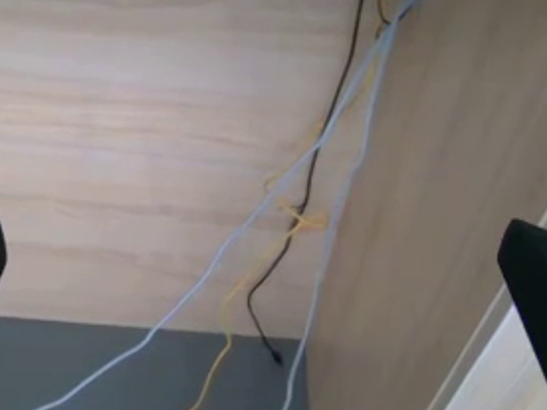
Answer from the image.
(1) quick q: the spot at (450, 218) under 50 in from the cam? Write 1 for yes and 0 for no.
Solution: 1
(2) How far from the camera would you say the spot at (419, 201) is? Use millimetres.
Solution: Around 702 mm.
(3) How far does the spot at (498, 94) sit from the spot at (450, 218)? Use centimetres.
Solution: Around 11.9 cm.
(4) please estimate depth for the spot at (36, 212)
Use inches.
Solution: Around 40.7 in.
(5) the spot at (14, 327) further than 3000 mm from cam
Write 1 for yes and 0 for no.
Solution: 0
